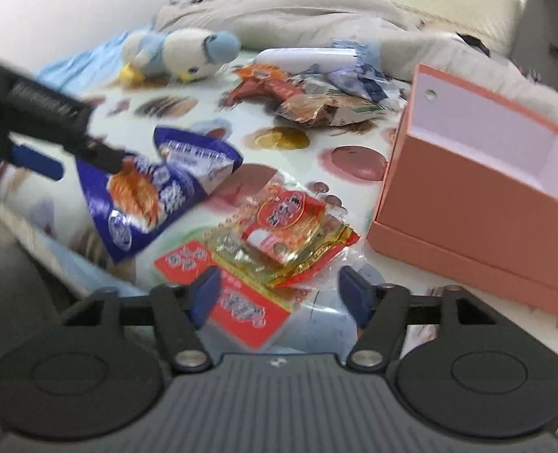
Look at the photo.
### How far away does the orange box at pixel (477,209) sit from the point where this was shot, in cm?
19.9 cm

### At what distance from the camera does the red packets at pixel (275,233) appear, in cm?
24.9 cm

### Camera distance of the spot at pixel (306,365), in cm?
5.7 cm

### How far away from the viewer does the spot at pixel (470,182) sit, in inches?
7.5 in

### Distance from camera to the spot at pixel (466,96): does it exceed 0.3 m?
Yes

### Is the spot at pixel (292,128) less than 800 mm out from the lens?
Yes

